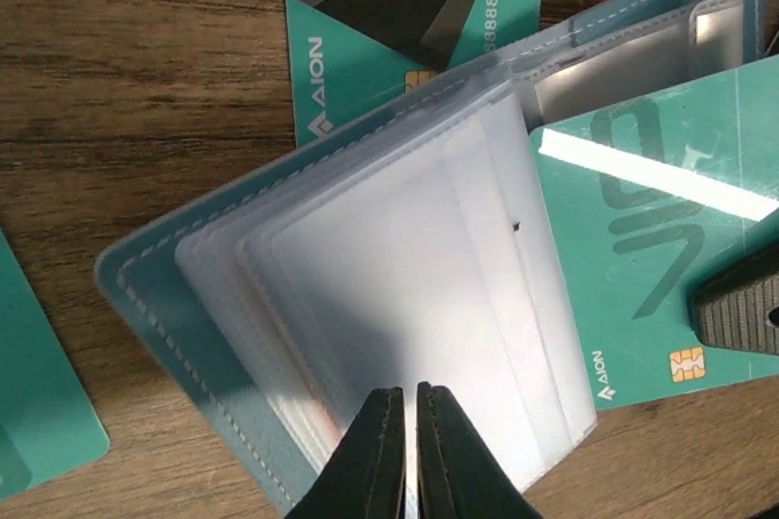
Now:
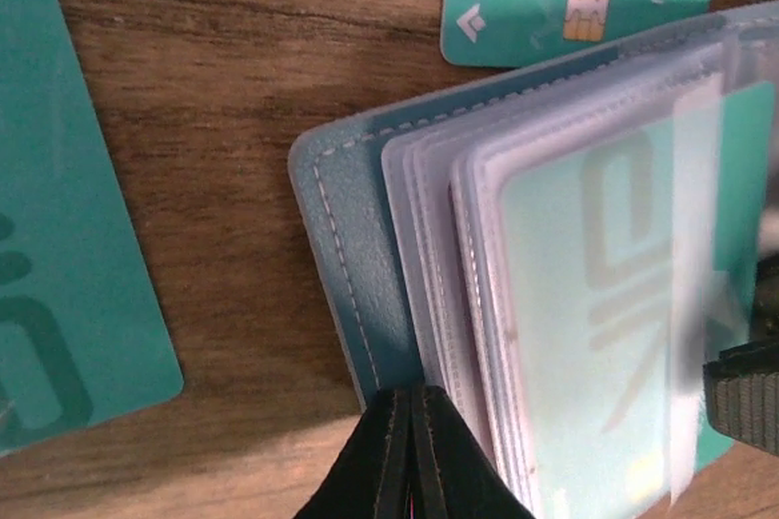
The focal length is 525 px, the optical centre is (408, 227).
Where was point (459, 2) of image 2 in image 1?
[307, 111]
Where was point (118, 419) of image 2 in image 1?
[55, 480]
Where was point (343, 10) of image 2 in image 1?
[210, 129]
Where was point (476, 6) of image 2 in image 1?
[323, 112]
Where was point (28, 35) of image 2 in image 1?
out of view
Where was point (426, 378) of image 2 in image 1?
moved
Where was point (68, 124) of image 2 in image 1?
out of view
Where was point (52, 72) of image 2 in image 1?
out of view
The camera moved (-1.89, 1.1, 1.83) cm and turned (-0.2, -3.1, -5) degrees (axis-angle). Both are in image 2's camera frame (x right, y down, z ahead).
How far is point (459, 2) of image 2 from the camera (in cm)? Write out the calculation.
Same point in image 1: (307, 111)
Lens distortion: small
Corrected for the turn = (307, 111) rotated by (0.2, 3.1, 5) degrees = (347, 103)
Disparity in x = 347 - 459 = -112 px
Pixels from centre = 347 - 408 = -61 px
Depth = (focal length × move right - pixels from centre × move ahead) / disparity = (525 × (-1.89) - (-61) × 1.83) / (-112) = (-992.25 - (-111.63)) / (-112) = -880.62 / (-112) = 7.9 cm
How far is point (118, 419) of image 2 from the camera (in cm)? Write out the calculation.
Same point in image 1: (55, 480)
Lens distortion: small
Corrected for the turn = (55, 480) rotated by (0.2, 3.1, 5) degrees = (76, 440)
Disparity in x = 76 - 118 = -42 px
Pixels from centre = 76 - 408 = -332 px
Depth = (focal length × move right - pixels from centre × move ahead) / disparity = (525 × (-1.89) - (-332) × 1.83) / (-42) = (-992.25 - (-607.56)) / (-42) = -384.69 / (-42) = 9.2 cm
